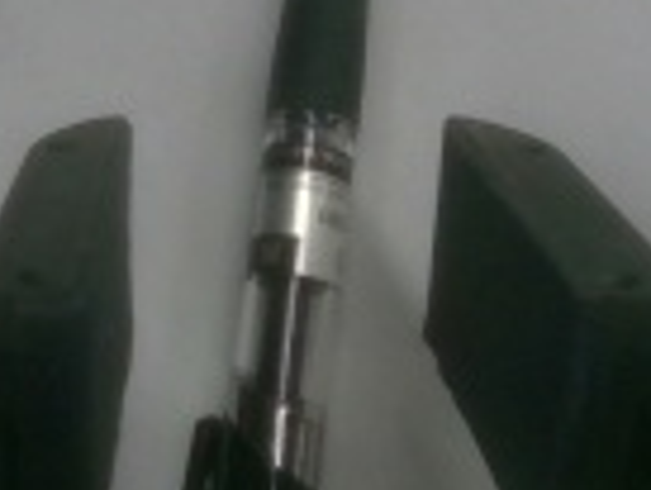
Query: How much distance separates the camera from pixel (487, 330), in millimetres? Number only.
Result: 91
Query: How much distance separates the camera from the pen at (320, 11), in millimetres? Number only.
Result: 134
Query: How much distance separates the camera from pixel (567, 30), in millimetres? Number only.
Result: 141
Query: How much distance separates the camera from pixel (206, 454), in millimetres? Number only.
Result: 121
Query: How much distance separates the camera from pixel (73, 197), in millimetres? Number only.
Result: 84
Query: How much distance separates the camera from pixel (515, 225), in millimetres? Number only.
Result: 84
